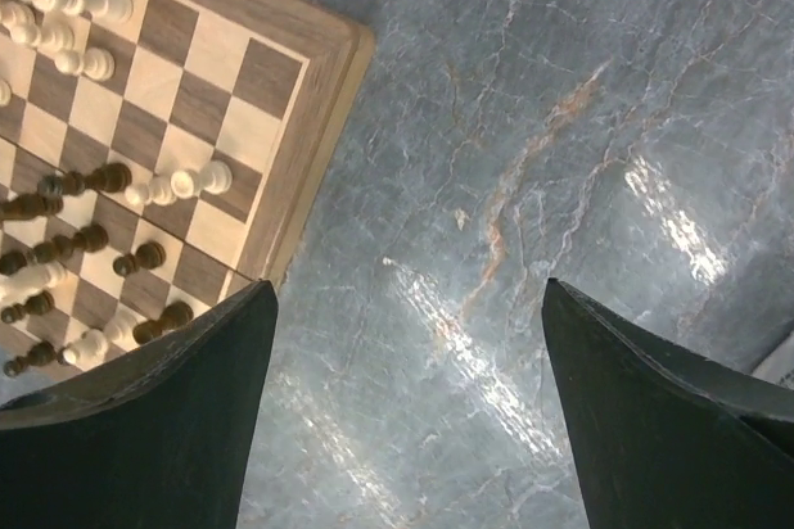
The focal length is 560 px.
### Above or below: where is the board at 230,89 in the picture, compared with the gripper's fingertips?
above

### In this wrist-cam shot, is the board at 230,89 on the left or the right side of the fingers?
left

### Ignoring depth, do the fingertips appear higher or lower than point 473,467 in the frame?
higher

